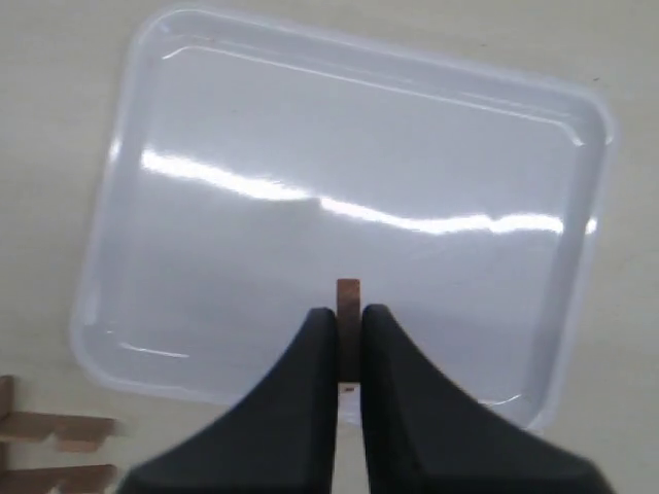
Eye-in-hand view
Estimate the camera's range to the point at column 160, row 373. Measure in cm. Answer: 26.4 centimeters.
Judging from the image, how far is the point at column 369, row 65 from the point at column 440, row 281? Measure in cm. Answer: 12.2 centimeters.
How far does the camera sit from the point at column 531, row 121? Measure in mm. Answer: 279 millimeters.
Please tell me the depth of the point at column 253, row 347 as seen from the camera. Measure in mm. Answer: 270 millimeters.
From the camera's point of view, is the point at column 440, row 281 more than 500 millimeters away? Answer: No.
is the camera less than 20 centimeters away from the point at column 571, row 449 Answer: No.
